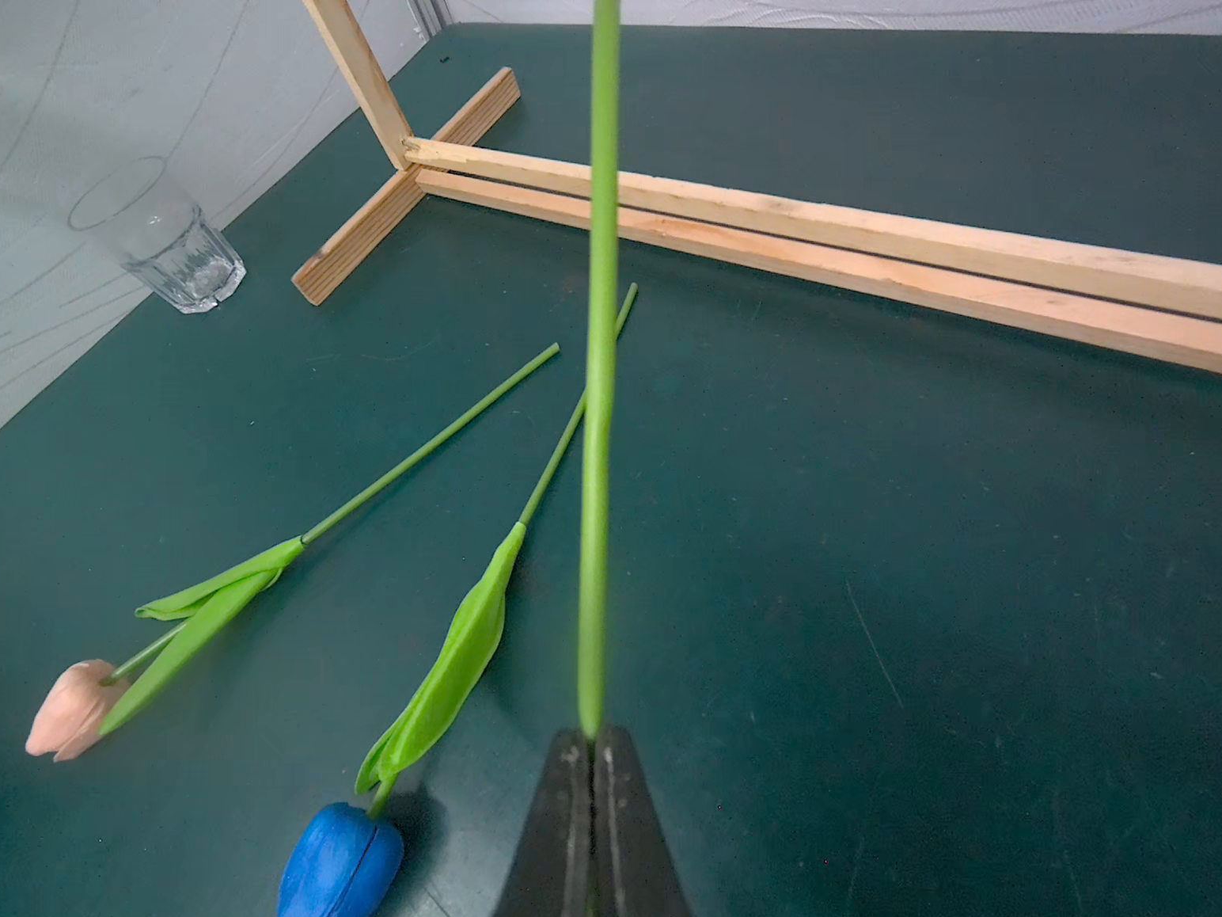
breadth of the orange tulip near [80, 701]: 0.028 metres
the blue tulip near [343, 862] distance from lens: 0.183 metres
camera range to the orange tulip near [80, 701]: 0.257 metres
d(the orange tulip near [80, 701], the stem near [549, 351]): 0.292 metres
